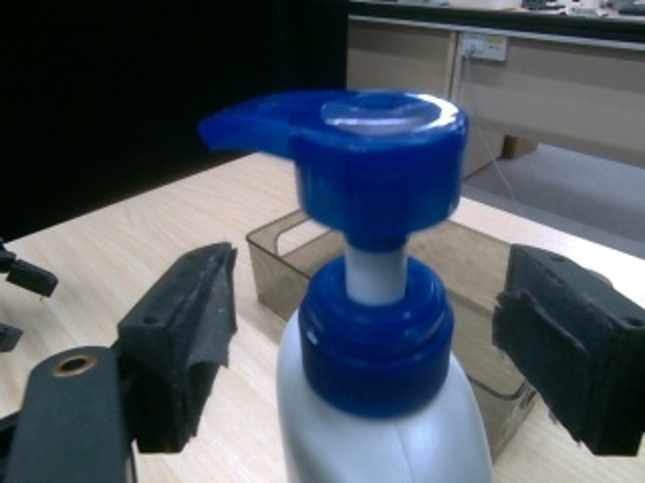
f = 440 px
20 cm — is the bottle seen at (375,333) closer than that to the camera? yes
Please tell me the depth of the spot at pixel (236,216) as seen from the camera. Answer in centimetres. about 59.4 cm
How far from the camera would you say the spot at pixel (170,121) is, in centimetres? about 145.5 cm
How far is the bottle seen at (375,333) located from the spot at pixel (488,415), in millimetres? about 219 mm
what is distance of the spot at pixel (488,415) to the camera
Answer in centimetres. about 26.8 cm
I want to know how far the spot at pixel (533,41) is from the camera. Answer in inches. about 55.6 in
